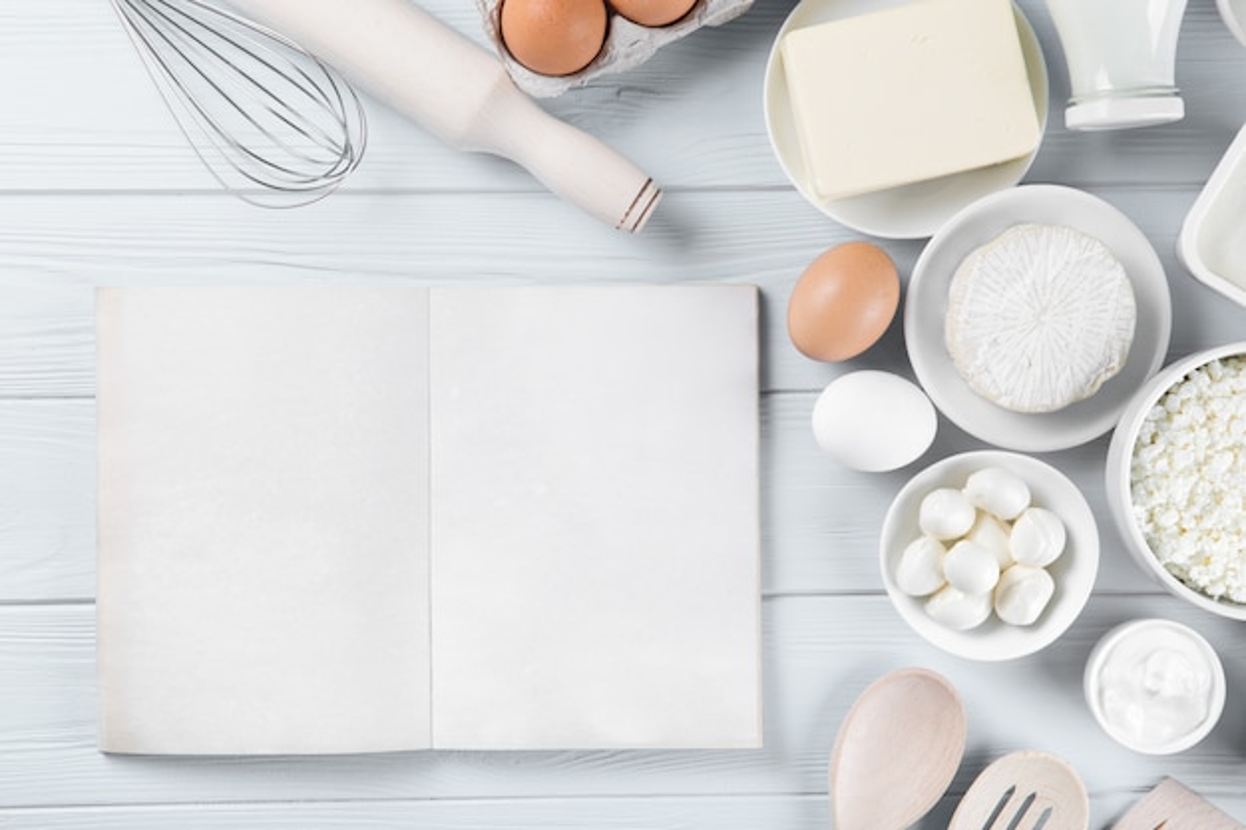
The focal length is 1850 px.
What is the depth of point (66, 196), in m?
0.856
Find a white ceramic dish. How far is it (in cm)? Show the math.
Pixel: (936, 311)
Endpoints: (948, 416), (1123, 213)
Size in pixels = sqrt((1123 - 948)^2 + (416 - 213)^2) = 268 px
Real size ≈ 12.1 cm
Distance = focal length * real size / size in pixels = 1850 * 12.1 / 268 = 83.5 cm
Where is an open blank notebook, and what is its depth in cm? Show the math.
Pixel: (426, 518)
Endpoints: (104, 524), (755, 512)
Size in pixels = sqrt((755 - 104)^2 + (524 - 512)^2) = 651 px
Real size ≈ 30.0 cm
Distance = focal length * real size / size in pixels = 1850 * 30.0 / 651 = 85.3 cm
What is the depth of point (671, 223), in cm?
85.9
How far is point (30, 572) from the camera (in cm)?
86.4
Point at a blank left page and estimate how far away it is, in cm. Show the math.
Pixel: (261, 522)
Endpoints: (261, 291), (265, 753)
Size in pixels = sqrt((265 - 261)^2 + (753 - 291)^2) = 462 px
Real size ≈ 21.3 cm
Distance = focal length * real size / size in pixels = 1850 * 21.3 / 462 = 85.3 cm
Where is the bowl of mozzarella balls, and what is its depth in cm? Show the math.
Pixel: (990, 554)
Endpoints: (880, 558), (1097, 550)
Size in pixels = sqrt((1097 - 880)^2 + (558 - 550)^2) = 217 px
Real size ≈ 9.7 cm
Distance = focal length * real size / size in pixels = 1850 * 9.7 / 217 = 82.7 cm
